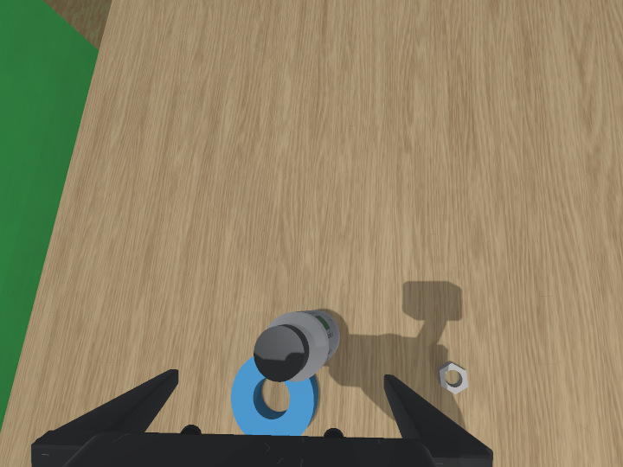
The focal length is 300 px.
Along the line the hand is pointing, how far ahead of the fingertips does the roll of tape located at (261,414) lie in cm? Answer in JSON. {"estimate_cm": 12}
If the gripper moves 5 centimeters in the direction it points, is it still short of the nut located at (459,384), or not? Answer in JSON. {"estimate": true}
How far is the bottle located at (296,345) in front of your fingers, counting only the direction they point in cm? Answer in JSON. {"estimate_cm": 5}
Which direction, left or right, aligns the end effector with the nut located at (459,384)? Answer in JSON. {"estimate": "right"}
